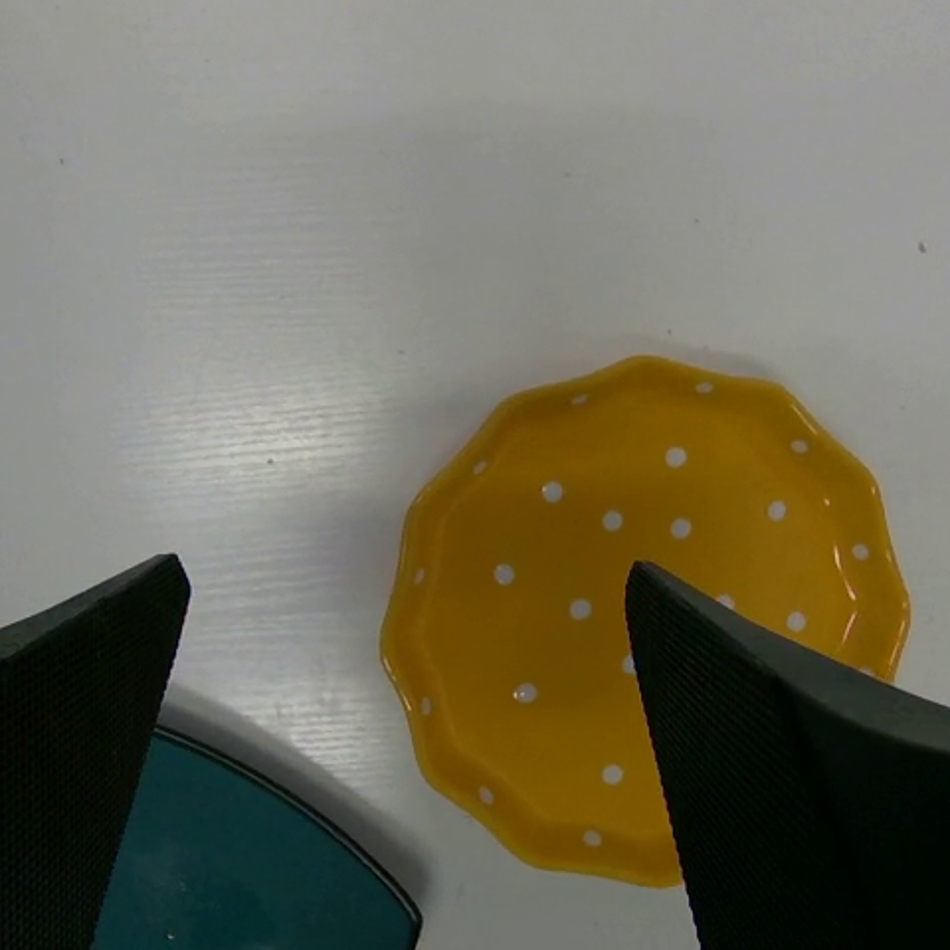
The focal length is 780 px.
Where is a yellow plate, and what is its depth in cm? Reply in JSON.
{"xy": [693, 470], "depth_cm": 29.0}
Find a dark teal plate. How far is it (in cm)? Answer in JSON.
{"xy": [226, 865], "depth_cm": 28.7}
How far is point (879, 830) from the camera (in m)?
0.065
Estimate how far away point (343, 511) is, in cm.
29.6
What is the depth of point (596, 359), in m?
0.296
